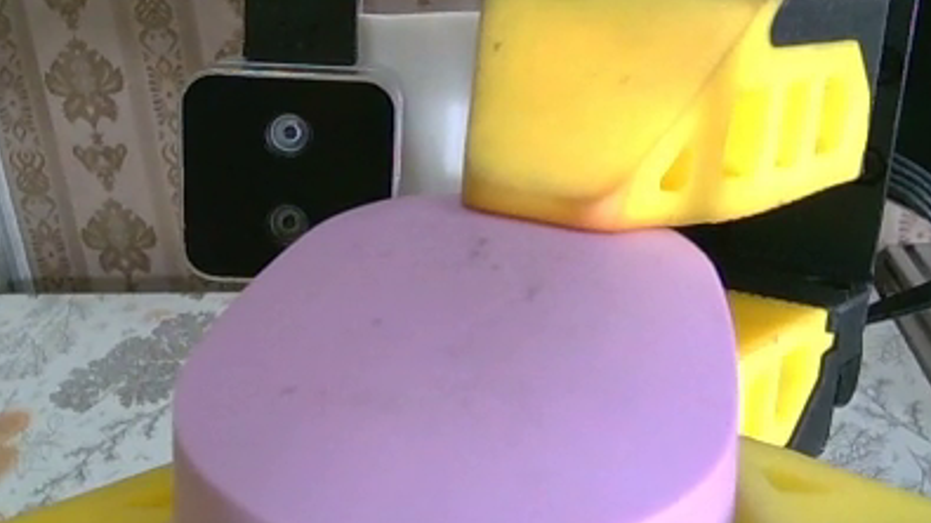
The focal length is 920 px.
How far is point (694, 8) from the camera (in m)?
0.094
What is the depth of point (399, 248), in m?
0.082
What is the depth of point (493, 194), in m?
0.087
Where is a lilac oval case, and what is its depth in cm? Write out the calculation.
Pixel: (456, 420)
Opposite edges: (177, 455), (734, 455)
Size in pixels = 734 - 177 = 557 px
True size ≈ 3.7 cm
Depth = focal length × true size / size in pixels = 920 × 3.7 / 557 = 6.1 cm
